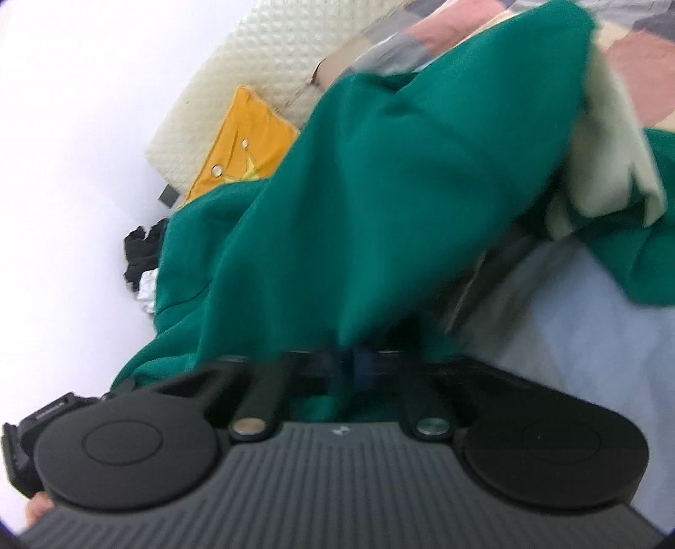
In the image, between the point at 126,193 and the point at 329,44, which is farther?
the point at 126,193

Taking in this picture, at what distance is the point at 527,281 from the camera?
0.606 feet

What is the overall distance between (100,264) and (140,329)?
396 millimetres

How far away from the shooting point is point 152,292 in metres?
1.283

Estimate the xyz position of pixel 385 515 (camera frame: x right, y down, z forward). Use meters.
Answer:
(0.006, 0.038, 0.036)

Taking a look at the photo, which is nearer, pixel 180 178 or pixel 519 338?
pixel 519 338

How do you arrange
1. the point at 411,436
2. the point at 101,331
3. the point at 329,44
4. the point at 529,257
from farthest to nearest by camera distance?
the point at 101,331, the point at 329,44, the point at 529,257, the point at 411,436

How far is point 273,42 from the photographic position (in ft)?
3.026

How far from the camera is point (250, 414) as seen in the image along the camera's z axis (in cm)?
6.0

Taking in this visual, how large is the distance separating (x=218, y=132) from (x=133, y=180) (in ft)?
2.342

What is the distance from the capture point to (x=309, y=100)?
1047mm

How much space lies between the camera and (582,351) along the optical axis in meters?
0.131

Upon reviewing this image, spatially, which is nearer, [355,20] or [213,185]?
[355,20]

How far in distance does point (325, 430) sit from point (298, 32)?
47.84 inches

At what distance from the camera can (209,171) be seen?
1132mm

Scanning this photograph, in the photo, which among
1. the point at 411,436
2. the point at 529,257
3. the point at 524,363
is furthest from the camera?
the point at 529,257

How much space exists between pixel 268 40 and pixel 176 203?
38.29 inches

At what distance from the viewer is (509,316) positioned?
18.2cm

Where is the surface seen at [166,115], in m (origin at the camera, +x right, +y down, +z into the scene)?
(-0.800, -0.668, 1.145)

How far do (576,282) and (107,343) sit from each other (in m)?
1.594

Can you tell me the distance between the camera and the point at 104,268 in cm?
125.3

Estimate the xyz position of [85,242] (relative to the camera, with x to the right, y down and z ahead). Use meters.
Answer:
(-1.320, -0.102, 1.198)

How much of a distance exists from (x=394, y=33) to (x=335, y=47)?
28.0 cm
